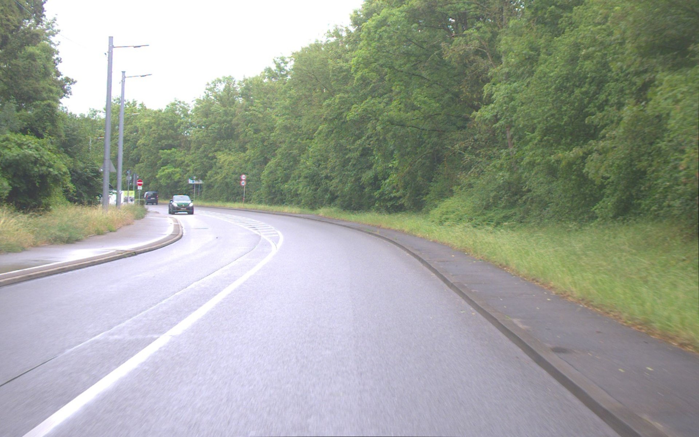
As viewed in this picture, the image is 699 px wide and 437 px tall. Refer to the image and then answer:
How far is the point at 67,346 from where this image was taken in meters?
12.7

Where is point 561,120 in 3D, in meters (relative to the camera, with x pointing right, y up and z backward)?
(5.91, 2.56, -34.33)

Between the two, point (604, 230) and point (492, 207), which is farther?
point (492, 207)

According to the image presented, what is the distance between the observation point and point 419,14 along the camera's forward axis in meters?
56.5

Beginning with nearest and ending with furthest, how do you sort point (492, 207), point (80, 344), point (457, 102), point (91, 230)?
point (80, 344), point (91, 230), point (492, 207), point (457, 102)

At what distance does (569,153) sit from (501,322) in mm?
19921

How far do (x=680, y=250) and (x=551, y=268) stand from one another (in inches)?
167

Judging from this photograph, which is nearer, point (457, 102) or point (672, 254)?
point (672, 254)

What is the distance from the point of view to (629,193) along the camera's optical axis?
31.0 meters

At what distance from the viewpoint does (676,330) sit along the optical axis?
489 inches

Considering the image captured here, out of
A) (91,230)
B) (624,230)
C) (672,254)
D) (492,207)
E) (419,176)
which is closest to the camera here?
(672,254)

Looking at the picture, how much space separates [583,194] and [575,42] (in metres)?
4.21

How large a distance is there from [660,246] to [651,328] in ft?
39.9

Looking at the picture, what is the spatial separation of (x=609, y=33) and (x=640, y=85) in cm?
248

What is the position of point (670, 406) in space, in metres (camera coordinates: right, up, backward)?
(2.25, -1.33, -8.68)

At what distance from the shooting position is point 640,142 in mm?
26892

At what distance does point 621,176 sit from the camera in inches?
1213

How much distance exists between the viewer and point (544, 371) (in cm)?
1098

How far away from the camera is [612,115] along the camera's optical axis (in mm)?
32129

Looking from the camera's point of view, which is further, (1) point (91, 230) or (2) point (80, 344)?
(1) point (91, 230)

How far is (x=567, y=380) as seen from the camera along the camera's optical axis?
10234 mm

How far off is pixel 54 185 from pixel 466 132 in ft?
66.9

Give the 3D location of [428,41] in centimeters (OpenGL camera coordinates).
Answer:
(380, 802, -5843)
